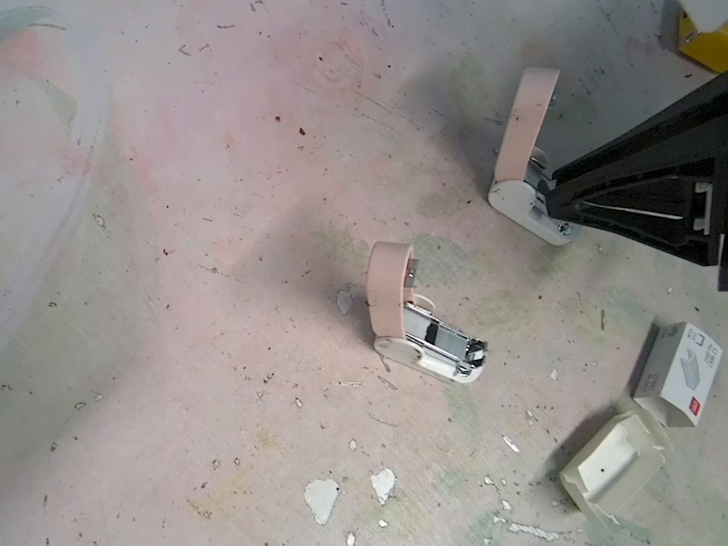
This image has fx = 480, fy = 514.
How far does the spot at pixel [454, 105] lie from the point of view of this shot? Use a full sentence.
The photo places the spot at pixel [454, 105] at a depth of 35.7cm.
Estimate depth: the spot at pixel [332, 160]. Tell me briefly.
The camera depth at the spot at pixel [332, 160] is 30.2cm.
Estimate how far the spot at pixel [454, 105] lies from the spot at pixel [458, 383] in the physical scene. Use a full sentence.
The distance of the spot at pixel [458, 383] from the spot at pixel [454, 105] is about 17.1cm.
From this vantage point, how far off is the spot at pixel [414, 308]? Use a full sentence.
The spot at pixel [414, 308] appears at a camera distance of 26.2cm.
